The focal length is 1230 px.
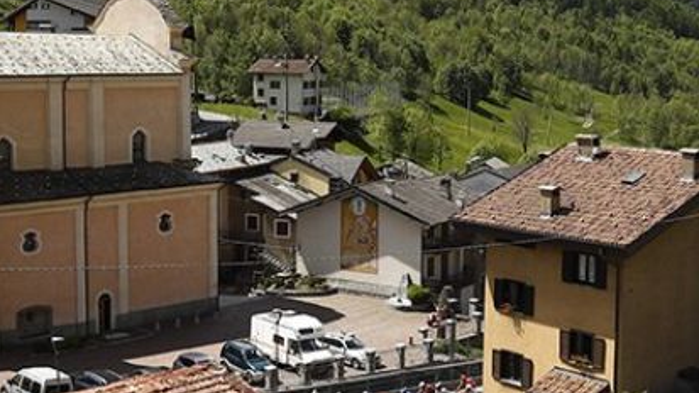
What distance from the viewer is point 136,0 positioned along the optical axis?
182ft

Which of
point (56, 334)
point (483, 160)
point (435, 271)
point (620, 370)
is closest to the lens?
point (620, 370)

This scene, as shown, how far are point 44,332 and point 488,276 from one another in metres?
18.0

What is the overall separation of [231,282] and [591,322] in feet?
87.7

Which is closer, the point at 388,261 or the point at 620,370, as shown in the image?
the point at 620,370

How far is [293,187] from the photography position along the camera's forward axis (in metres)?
59.9

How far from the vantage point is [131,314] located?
46.6 m

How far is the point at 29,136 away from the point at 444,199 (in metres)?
19.1

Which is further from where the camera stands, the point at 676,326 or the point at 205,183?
the point at 205,183

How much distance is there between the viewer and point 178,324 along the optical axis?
47.3m

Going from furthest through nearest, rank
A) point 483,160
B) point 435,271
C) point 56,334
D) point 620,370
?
point 483,160, point 435,271, point 56,334, point 620,370

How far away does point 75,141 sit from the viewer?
1841 inches

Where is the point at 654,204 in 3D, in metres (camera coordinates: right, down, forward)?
(7.72, 0.20, 31.89)

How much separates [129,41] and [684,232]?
1040 inches

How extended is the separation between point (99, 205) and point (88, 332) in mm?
4807

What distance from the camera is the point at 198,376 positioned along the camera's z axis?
2246 cm

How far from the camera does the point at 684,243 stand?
108 feet

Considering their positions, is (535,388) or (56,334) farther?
(56,334)

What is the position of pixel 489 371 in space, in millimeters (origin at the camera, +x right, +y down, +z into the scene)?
(3756, 4712, 33268)

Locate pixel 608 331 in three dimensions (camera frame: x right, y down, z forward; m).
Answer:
(6.41, 3.35, 31.00)

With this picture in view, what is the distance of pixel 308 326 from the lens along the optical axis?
40.5 meters

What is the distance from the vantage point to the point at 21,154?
148 ft

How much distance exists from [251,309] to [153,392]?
28731 millimetres
